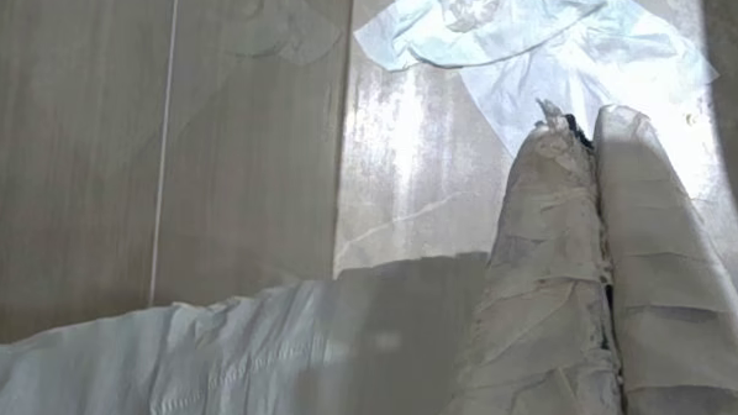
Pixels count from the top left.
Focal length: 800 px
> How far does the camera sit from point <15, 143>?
Approx. 29.6 centimeters
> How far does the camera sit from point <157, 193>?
Approx. 38.6 centimeters
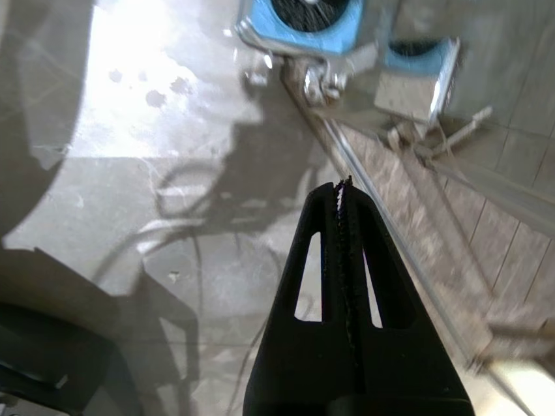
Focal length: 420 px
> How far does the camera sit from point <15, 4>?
Approx. 49.4 centimeters
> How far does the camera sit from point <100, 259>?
Approx. 60.7 centimeters
